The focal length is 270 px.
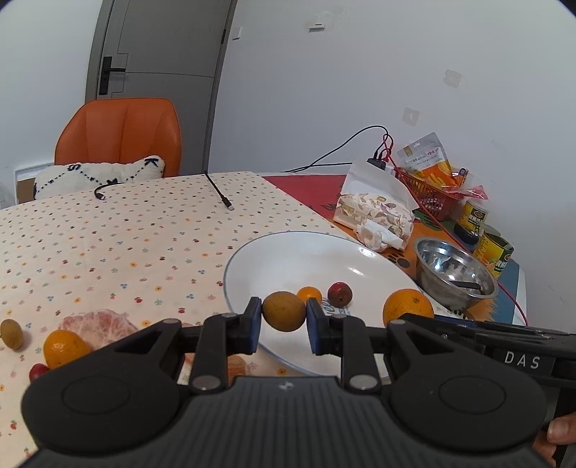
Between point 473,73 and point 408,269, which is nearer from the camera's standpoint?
point 408,269

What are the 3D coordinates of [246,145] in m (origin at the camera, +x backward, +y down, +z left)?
(-1.464, -0.547, 0.227)

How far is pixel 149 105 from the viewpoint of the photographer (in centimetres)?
77.1

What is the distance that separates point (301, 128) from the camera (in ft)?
3.697

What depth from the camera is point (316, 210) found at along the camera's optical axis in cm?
51.8

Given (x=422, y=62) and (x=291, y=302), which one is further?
(x=422, y=62)

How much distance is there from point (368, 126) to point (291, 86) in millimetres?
467

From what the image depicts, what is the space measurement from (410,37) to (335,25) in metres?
0.359

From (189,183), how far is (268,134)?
906mm

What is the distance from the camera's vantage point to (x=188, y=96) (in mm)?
1503

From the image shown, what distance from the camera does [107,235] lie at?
304 millimetres

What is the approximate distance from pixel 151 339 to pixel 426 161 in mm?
821

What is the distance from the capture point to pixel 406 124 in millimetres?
771

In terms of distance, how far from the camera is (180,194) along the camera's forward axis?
456 mm

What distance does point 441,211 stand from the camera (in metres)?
0.641

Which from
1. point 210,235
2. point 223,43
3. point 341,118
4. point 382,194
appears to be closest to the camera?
point 210,235

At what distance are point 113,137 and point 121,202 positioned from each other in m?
0.569

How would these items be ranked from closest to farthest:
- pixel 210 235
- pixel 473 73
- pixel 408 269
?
pixel 210 235, pixel 408 269, pixel 473 73

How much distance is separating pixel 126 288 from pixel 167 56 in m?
1.661

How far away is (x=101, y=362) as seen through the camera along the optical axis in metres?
0.057

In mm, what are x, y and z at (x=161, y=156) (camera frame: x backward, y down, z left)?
(-784, -275, 408)

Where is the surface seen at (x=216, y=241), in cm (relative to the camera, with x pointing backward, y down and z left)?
(-35.0, 0.1, 9.2)

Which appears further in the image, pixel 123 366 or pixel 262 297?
pixel 262 297
